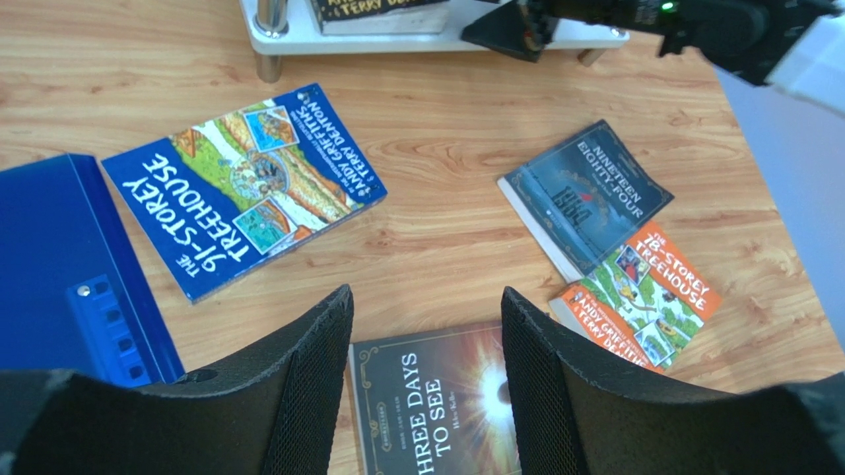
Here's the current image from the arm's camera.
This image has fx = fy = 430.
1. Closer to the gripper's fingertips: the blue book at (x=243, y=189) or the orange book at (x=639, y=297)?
the blue book
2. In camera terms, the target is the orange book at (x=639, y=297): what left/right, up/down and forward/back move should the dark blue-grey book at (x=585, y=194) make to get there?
right: 5.1cm, down: 12.2cm, back: 3.4cm
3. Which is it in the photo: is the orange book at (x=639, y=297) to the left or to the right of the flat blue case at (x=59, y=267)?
right
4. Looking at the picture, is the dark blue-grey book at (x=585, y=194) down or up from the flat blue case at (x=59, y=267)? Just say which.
up
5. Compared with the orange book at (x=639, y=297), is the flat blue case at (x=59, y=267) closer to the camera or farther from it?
closer
